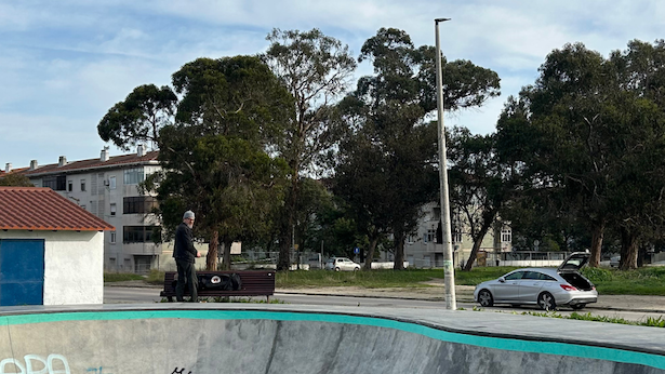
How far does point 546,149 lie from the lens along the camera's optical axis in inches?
1859

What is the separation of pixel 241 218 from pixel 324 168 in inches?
616

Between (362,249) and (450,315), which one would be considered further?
(362,249)

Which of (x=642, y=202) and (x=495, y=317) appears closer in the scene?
(x=495, y=317)

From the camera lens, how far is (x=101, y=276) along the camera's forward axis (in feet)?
76.4

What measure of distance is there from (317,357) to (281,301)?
13807 millimetres

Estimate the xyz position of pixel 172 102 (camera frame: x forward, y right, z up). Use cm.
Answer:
(4828, -953, 506)

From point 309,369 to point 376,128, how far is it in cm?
4476

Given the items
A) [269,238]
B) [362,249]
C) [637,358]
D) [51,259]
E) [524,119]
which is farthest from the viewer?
[362,249]

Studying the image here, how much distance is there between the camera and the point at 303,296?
32.4 meters

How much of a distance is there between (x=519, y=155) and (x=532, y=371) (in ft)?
135

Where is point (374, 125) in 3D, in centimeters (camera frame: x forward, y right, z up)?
(5856, 309, 443)

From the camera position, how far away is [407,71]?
61.1m

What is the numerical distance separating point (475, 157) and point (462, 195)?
3241 mm

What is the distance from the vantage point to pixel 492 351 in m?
11.4

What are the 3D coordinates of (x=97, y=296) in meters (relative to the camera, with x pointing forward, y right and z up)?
(23.04, -6.71, -3.15)

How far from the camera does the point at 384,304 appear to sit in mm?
28087

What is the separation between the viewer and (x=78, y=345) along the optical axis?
1511cm

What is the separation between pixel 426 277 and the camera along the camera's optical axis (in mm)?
49213

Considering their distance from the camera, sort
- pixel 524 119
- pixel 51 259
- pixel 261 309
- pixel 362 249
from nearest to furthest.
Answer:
1. pixel 261 309
2. pixel 51 259
3. pixel 524 119
4. pixel 362 249

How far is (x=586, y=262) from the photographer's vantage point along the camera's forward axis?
2562 inches

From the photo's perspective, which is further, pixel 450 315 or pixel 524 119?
pixel 524 119

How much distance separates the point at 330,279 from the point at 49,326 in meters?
30.6
